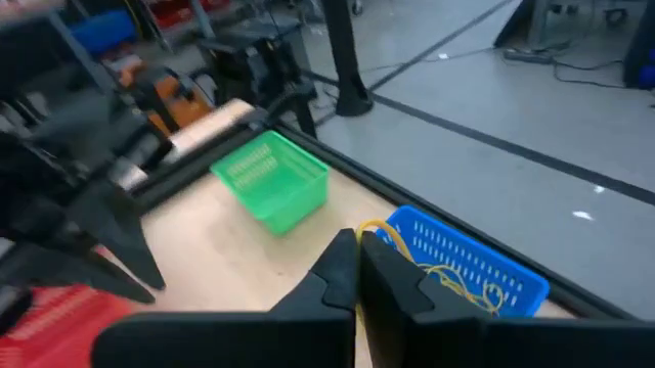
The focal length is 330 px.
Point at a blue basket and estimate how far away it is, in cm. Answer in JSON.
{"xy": [440, 245], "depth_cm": 34.8}
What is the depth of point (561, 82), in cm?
194.4
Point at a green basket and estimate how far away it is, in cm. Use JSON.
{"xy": [273, 175], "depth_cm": 53.4}
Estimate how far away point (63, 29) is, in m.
2.048
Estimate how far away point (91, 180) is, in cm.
22.7
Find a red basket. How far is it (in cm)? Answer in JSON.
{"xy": [48, 341], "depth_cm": 32.8}
